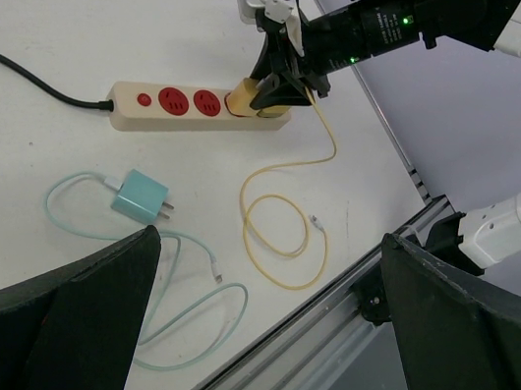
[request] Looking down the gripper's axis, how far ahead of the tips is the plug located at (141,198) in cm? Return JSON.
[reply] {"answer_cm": 15.7}
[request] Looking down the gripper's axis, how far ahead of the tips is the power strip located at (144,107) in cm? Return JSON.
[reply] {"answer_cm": 25.7}
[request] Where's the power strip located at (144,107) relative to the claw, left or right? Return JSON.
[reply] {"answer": "left"}
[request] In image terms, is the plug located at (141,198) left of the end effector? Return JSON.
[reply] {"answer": true}
